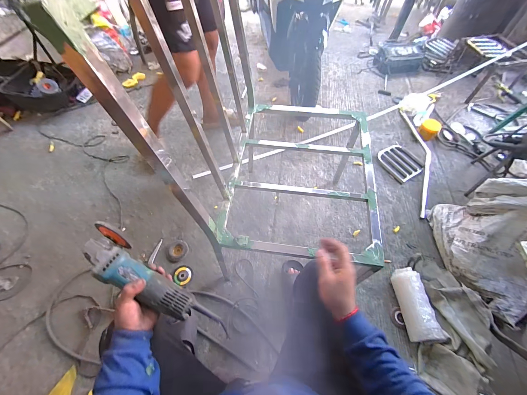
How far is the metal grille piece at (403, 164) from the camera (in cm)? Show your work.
Edge pixels: (385, 148), (415, 176)
Physical size ≈ 25.8 cm
Apparent size = sqrt((415 - 385)^2 + (176 - 148)^2) = 41 px
Focal length ≈ 240 px
Depth = focal length * physical size / apparent size = 240 * 25.8 / 41 = 151.0 cm
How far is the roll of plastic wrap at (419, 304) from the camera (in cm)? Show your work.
Edge pixels: (397, 269), (432, 342)
Physical size ≈ 34.2 cm
Apparent size = sqrt((432 - 397)^2 + (342 - 269)^2) = 81 px
Depth = focal length * physical size / apparent size = 240 * 34.2 / 81 = 101.3 cm
